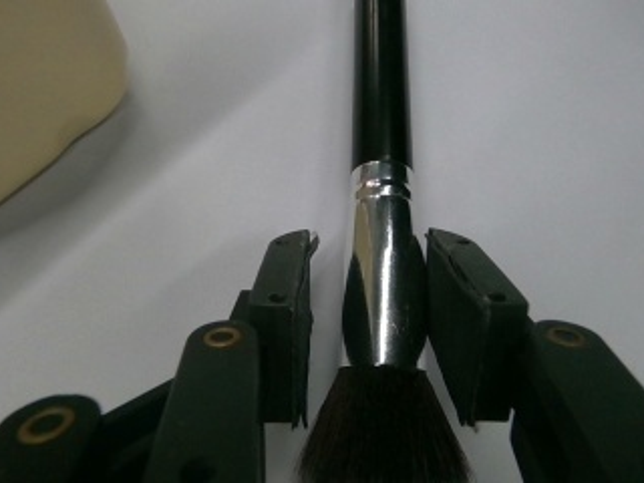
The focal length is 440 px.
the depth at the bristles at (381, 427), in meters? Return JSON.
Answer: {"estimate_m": 0.071}
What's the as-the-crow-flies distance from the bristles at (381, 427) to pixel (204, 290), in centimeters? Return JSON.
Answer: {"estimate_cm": 6.1}
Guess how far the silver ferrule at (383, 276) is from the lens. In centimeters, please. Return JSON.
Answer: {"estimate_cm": 8.5}
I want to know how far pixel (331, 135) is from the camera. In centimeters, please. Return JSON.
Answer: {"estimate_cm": 13.1}
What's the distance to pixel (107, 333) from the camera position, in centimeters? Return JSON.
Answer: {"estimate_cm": 10.9}
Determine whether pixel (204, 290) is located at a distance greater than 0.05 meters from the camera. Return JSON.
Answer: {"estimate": true}
